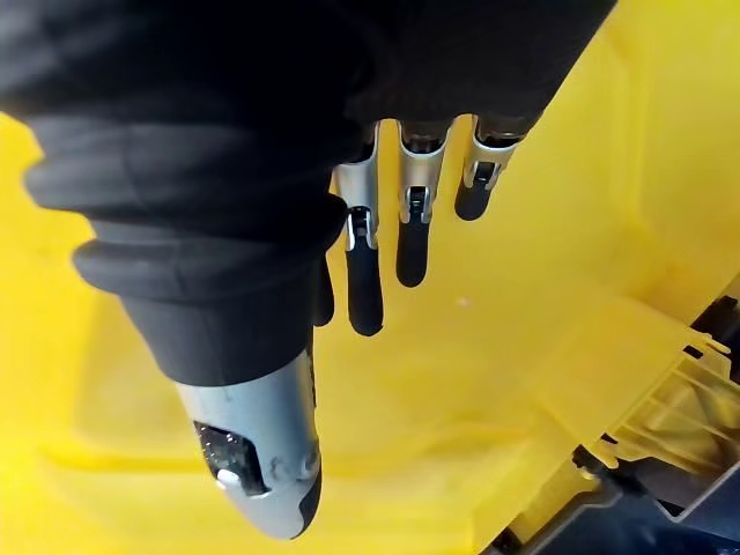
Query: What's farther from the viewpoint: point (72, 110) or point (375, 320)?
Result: point (375, 320)
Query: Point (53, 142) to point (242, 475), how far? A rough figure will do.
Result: about 6 cm
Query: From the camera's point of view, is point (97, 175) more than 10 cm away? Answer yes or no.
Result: no
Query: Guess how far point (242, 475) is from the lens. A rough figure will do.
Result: about 7 cm
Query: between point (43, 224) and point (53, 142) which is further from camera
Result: point (43, 224)
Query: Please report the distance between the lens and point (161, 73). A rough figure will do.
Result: about 4 cm
